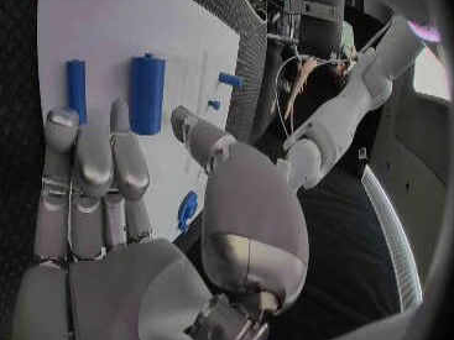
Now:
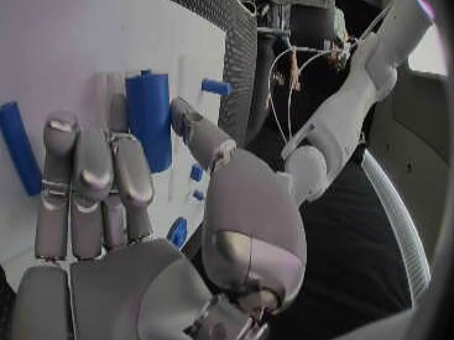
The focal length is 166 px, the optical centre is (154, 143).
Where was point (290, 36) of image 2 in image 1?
[298, 45]
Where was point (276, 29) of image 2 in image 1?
[285, 36]
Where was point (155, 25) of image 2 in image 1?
[189, 23]
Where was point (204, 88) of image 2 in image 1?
[221, 79]
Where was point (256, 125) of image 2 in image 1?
[261, 128]
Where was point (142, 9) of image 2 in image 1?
[182, 10]
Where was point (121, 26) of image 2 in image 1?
[168, 21]
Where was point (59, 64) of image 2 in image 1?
[128, 39]
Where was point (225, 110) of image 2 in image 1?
[235, 104]
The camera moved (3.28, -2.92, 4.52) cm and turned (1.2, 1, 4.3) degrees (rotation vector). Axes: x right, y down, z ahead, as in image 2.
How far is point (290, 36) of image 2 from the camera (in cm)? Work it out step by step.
In image 1: (298, 45)
Lens distortion: too large to triangulate
Estimated depth ≈ 78.6 cm
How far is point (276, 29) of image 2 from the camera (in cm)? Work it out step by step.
In image 1: (285, 36)
Lens distortion: too large to triangulate
Estimated depth ≈ 81.9 cm
